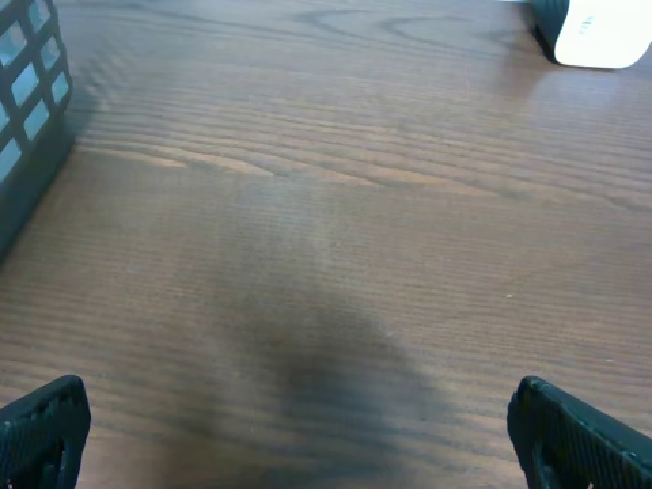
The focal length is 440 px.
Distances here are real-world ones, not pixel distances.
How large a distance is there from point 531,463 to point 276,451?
0.431ft

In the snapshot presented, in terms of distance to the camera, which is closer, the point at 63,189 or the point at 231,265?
the point at 231,265

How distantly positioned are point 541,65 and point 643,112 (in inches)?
3.89

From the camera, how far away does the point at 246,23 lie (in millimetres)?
444

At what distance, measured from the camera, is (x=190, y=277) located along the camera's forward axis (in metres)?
0.245

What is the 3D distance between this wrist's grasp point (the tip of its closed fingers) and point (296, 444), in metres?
0.116

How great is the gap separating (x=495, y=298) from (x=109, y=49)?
38.4cm

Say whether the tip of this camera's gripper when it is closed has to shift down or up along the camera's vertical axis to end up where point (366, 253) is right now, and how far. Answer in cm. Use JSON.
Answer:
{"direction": "up", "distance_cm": 2.9}

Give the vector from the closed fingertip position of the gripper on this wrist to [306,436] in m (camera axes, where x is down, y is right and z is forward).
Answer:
(0.053, -0.001, 0.105)

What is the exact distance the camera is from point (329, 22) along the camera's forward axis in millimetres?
464

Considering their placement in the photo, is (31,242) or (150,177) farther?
(150,177)

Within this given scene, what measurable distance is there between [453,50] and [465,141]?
150mm

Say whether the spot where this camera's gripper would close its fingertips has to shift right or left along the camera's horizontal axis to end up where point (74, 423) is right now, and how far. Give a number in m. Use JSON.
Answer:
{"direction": "left", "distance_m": 0.045}

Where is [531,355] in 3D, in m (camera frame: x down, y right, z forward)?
(0.059, 0.108, 0.241)

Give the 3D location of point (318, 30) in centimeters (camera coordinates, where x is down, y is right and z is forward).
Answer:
(-21.9, -0.8, 45.1)

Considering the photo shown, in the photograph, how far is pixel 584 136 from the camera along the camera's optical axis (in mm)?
377

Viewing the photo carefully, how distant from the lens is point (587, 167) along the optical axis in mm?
350

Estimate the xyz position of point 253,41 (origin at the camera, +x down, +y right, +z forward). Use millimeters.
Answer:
(-197, -71, 423)

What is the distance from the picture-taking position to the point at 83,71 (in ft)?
1.188

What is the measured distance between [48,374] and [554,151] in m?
0.376

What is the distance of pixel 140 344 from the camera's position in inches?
8.53

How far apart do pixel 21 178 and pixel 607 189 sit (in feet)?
1.277

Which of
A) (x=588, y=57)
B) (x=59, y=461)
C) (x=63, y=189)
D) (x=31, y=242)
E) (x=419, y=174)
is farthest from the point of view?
(x=588, y=57)

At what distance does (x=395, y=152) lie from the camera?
0.336 m

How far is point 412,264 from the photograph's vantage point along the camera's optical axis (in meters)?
0.271

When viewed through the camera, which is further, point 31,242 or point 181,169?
point 181,169

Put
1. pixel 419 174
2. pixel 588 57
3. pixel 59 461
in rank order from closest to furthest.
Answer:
pixel 59 461 < pixel 419 174 < pixel 588 57
